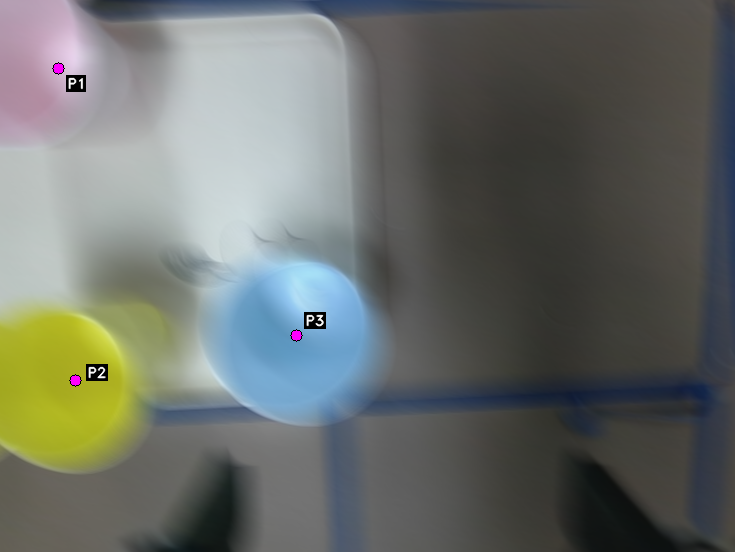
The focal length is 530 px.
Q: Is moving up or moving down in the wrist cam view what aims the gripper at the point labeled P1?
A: up
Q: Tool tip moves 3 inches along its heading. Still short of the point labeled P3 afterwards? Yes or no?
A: yes
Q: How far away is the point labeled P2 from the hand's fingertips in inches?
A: 8.1
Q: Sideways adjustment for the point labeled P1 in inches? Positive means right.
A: -6.8
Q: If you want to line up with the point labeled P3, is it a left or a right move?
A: left
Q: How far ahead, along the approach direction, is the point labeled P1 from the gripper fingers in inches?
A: 5.1
